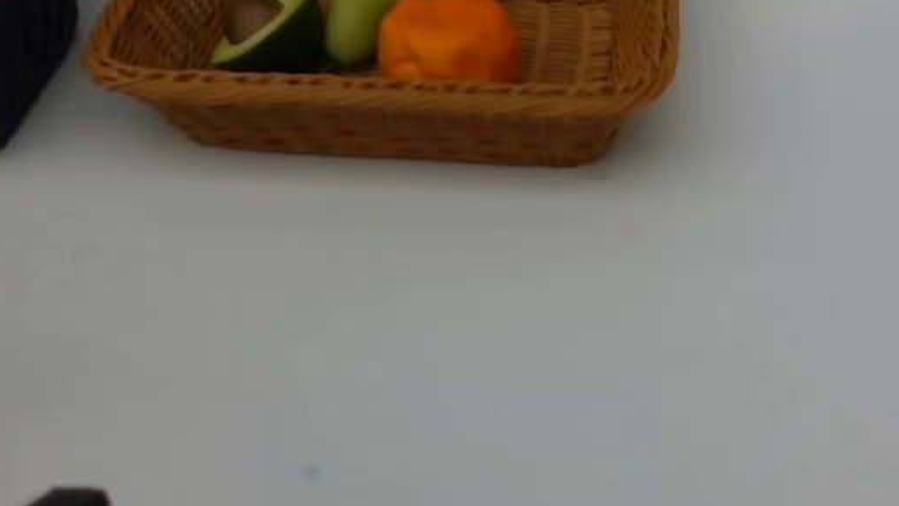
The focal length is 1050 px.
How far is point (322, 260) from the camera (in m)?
0.52
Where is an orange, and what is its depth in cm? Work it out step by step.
Position in the image: (447, 32)
Opposite edges: (379, 34), (517, 34)
Size in the image = 517 − 379 = 138 px
Real size ≈ 7.2 cm
Depth = focal length × real size ÷ size in the image = 1050 × 7.2 ÷ 138 = 54.8 cm
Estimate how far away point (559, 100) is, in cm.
49.6
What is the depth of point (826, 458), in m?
0.43
